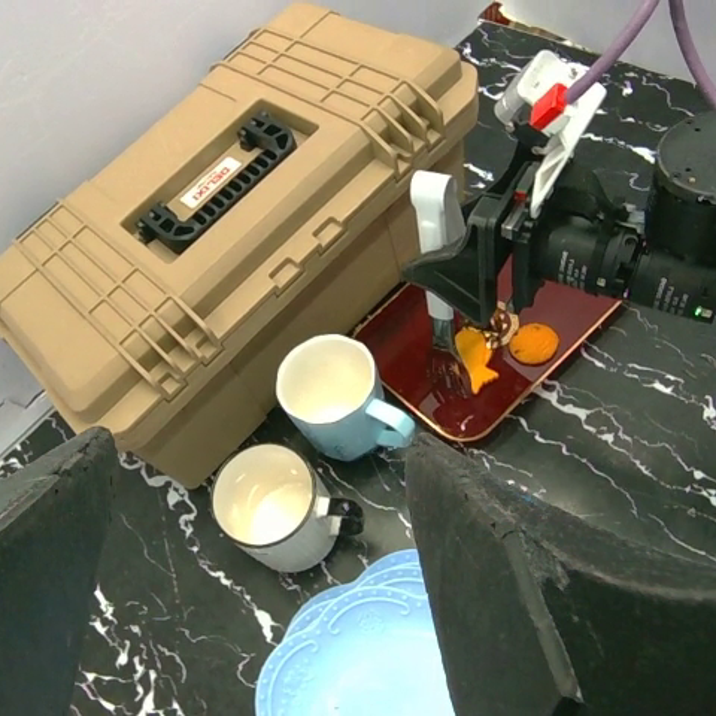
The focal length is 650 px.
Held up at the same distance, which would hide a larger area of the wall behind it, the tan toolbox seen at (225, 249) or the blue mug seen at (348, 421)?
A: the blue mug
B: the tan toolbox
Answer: B
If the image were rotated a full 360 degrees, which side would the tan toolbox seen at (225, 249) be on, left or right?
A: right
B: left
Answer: B
